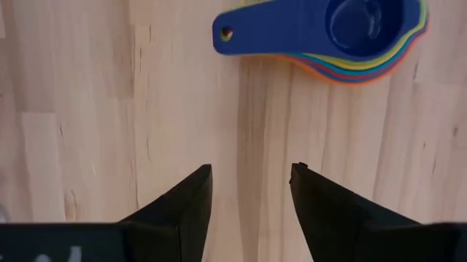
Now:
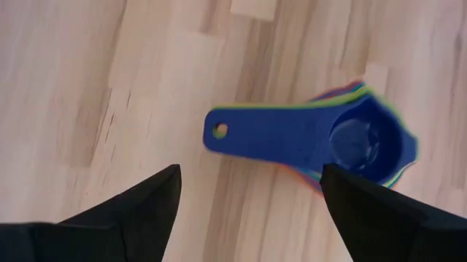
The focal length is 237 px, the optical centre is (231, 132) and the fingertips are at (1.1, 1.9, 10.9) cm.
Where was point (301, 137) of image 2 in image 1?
[298, 25]
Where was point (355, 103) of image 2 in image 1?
out of view
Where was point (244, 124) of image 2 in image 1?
[247, 24]
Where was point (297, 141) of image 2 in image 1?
[294, 29]
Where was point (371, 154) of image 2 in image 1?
[375, 29]
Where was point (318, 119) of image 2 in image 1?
[312, 4]
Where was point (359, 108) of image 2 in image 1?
out of view
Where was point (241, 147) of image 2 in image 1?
[248, 45]
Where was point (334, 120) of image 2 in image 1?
[327, 4]
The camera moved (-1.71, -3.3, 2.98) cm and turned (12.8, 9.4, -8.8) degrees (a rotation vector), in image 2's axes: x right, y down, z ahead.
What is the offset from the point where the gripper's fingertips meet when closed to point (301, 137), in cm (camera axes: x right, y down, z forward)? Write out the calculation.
In image 1: (298, 25)
Lens distortion: small
Corrected for the turn = (298, 25) rotated by (-12.8, -9.4, 8.8) degrees = (265, 93)
Parallax in y = 93 - 137 = -44 px
Pixels from centre = 93 - 132 = -39 px
Depth = (focal length × move down - pixels from centre × move ahead) / parallax = (237 × (-3.3) - (-39) × 2.98) / (-44) = (-782.1 - (-116.22)) / (-44) = -665.88 / (-44) = 15.1 cm
Right of the camera = (x - centre x) × depth / focal length = (301 - 231) × 15.1 / 237 = 4.5 cm
Down from the camera = (y - centre y) × depth / focal length = (137 - 132) × 15.1 / 237 = 0.3 cm
From the fingertips = (right, down, depth) - fingertips = (4.5, 0.3, 15.1) - (1.1, 1.9, 10.9) = (3.4, -1.6, 4.2) cm
Between the fingers? no
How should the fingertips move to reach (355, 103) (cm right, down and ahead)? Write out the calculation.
In image 1: out of view, so can't triangulate
Depth by eye ≈ 14.8 cm
Right of the camera = (x - centre x) × depth / focal length = (355 - 231) × 14.8 / 237 = 7.7 cm
Down from the camera = (y - centre y) × depth / focal length = (103 - 132) × 14.8 / 237 = -1.8 cm
From the fingertips = (right, down, depth) - fingertips = (7.7, -1.8, 14.8) - (1.1, 1.9, 10.9) = (6.6, -3.7, 3.9) cm
Between the fingers? no
